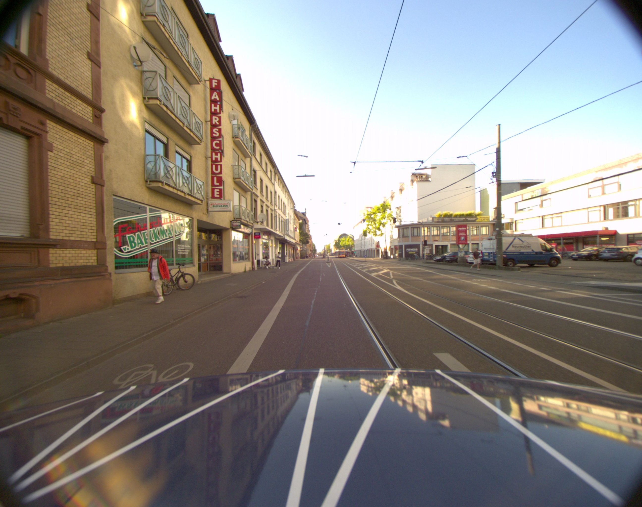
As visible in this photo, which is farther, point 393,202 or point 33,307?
point 393,202

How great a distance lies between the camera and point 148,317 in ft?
19.5

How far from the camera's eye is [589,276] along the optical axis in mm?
15285

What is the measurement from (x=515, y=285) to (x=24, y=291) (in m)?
19.0

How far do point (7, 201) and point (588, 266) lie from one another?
37.9m

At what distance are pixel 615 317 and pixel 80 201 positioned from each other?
47.2 feet

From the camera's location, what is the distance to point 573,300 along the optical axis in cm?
855

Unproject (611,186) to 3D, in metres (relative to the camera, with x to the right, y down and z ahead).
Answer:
(32.82, -7.89, 25.61)

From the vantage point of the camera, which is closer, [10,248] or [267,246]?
[10,248]

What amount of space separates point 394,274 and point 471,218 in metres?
29.7

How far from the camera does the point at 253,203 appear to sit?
2073cm

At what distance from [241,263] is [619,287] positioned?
2146 centimetres

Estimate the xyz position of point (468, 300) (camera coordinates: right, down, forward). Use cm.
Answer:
(563, 170, 869)

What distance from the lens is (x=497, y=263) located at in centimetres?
1799

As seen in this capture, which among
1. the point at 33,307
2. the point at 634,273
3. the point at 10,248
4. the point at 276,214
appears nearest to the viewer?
the point at 10,248

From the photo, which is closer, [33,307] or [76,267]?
[33,307]

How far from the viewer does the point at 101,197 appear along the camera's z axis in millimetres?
6264

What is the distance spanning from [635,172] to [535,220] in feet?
38.3

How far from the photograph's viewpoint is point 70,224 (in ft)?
17.6

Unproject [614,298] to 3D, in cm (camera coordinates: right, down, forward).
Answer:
(1130, 165, 871)

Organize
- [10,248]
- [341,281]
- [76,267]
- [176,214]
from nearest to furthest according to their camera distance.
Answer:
1. [10,248]
2. [76,267]
3. [176,214]
4. [341,281]

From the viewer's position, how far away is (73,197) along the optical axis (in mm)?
5422

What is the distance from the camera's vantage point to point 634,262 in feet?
56.3
